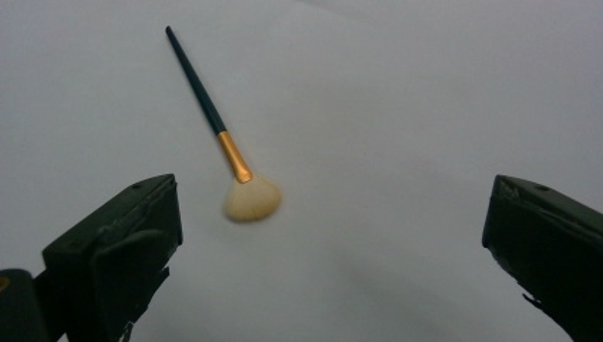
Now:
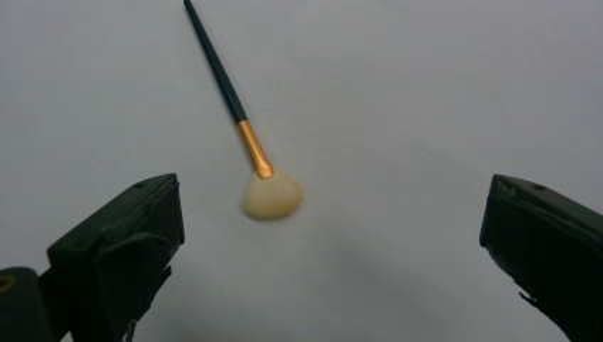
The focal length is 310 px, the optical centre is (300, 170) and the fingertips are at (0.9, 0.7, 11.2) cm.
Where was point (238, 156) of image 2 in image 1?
[218, 163]
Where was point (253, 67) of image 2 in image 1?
[231, 84]
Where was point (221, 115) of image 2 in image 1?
[201, 127]
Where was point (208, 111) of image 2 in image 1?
[189, 126]
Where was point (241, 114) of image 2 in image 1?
[220, 126]
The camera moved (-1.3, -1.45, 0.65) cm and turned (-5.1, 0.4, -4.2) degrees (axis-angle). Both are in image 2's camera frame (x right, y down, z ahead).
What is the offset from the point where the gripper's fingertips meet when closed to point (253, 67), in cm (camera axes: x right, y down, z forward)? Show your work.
Same point in image 1: (231, 84)
Lens distortion: small
Corrected for the turn = (231, 84) rotated by (5.1, -0.4, 4.2) degrees = (234, 48)
Parallax in x = 234 - 253 = -19 px
Pixels from centre = 234 - 300 = -66 px
Depth = (focal length * move right - pixels from centre * move ahead) / parallax = (310 * (-1.3) - (-66) * 0.65) / (-19) = (-403 - (-42.9)) / (-19) = -360.1 / (-19) = 19.0 cm
Right of the camera = (x - centre x) * depth / focal length = (253 - 300) * 19.0 / 310 = -2.9 cm
Down from the camera = (y - centre y) * depth / focal length = (67 - 170) * 19.0 / 310 = -6.3 cm
Offset = (right, down, depth) - fingertips = (-2.9, -6.3, 19.0) - (0.9, 0.7, 11.2) = (-3.8, -7.0, 7.8) cm
Between the fingers? no
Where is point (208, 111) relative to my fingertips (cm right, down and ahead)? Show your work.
Same point in image 1: (189, 126)
Lens distortion: small
Corrected for the turn = (189, 126) rotated by (5.1, -0.4, 4.2) degrees = (189, 89)
Parallax in y = 89 - 111 = -22 px
Pixels from centre = 89 - 170 = -81 px
Depth = (focal length * move down - pixels from centre * move ahead) / parallax = (310 * (-1.45) - (-81) * 0.65) / (-22) = (-449.5 - (-52.65)) / (-22) = -396.85 / (-22) = 18.0 cm
Right of the camera = (x - centre x) * depth / focal length = (208 - 300) * 18.0 / 310 = -5.3 cm
Down from the camera = (y - centre y) * depth / focal length = (111 - 170) * 18.0 / 310 = -3.4 cm
Offset = (right, down, depth) - fingertips = (-5.3, -3.4, 18.0) - (0.9, 0.7, 11.2) = (-6.2, -4.1, 6.8) cm
Between the fingers? no
